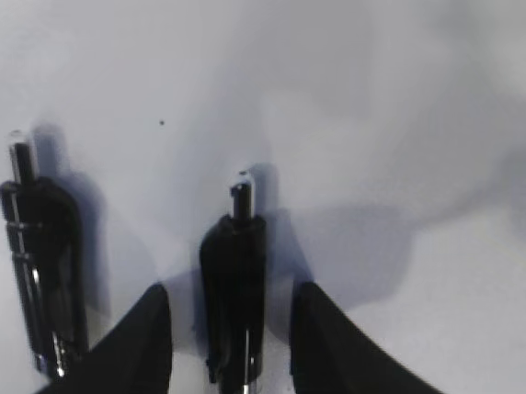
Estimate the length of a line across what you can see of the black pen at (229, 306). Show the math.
Real size ≈ 1.4 cm
Opposite edges: (206, 306), (263, 306)
Size in pixels = 263 − 206 = 57 px
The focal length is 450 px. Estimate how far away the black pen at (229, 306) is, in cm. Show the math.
Depth = focal length × real size ÷ size in pixels = 450 × 1.4 ÷ 57 = 11.1 cm
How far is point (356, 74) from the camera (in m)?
0.099
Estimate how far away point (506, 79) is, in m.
0.100
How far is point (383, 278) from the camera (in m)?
0.117
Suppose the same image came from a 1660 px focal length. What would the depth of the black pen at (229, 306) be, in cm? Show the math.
Depth = focal length × real size ÷ size in pixels = 1660 × 1.4 ÷ 57 = 40.8 cm
